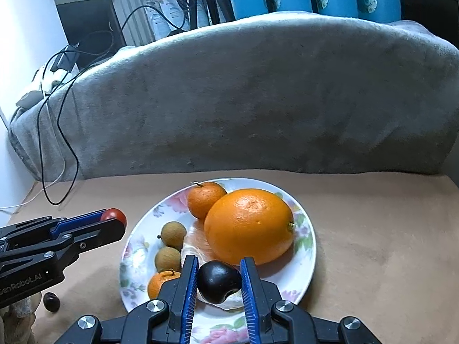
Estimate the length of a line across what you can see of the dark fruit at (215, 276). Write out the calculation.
Real size ~ 2.2 cm
Edge pixels: (205, 263), (229, 296)
Size in pixels = sqrt((229 - 205)**2 + (296 - 263)**2) = 41 px
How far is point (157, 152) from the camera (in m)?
0.32
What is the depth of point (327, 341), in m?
0.06
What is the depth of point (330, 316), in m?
0.14
